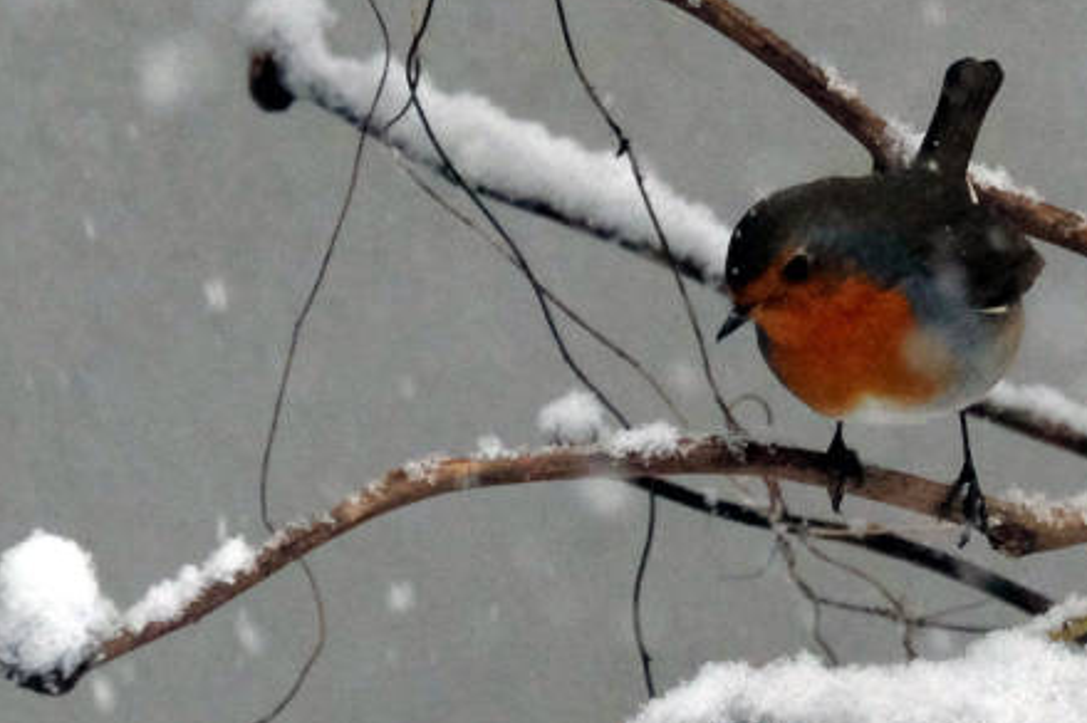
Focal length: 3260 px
Now find how far the snow-covered branch seen at <1080, 231> is from the bird perched on branch seen at <890, 285>.
The distance is about 0.125 m.

Please tell me the depth of the bird perched on branch seen at <890, 285> as seen from the camera.
1.059 m.

How far is the snow-covered branch seen at <1080, 231> from where the picture was taken?
The camera is 0.948 m from the snow-covered branch seen at <1080, 231>.

In this picture, how far from the camera is the spot at <875, 278>?
That's 1.060 m.

How far does the spot at <887, 330> lie from the point of view of this shot?
1.057 m.

Quick one: depth of the spot at <872, 206>?
The spot at <872, 206> sits about 1.063 m away.

